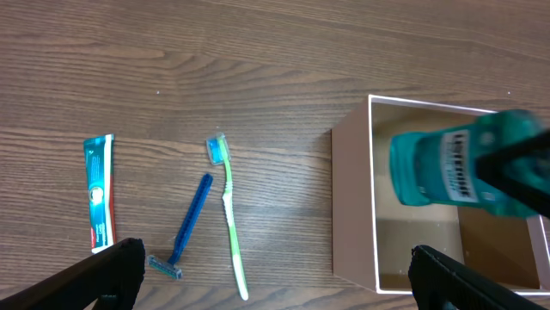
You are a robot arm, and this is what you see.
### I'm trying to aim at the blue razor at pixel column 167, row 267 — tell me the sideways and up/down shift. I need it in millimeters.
112 millimetres to the left, 158 millimetres down

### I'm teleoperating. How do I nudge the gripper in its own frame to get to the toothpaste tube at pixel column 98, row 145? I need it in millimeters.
198 millimetres to the left, 54 millimetres down, 212 millimetres forward

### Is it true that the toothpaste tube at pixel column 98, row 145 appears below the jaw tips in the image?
no

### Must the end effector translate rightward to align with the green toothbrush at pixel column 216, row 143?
no

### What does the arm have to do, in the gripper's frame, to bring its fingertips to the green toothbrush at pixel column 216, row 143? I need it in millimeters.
70 millimetres to the left, 61 millimetres down, 234 millimetres forward

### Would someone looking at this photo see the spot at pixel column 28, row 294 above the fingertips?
no

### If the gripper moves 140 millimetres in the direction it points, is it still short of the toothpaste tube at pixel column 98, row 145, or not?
yes

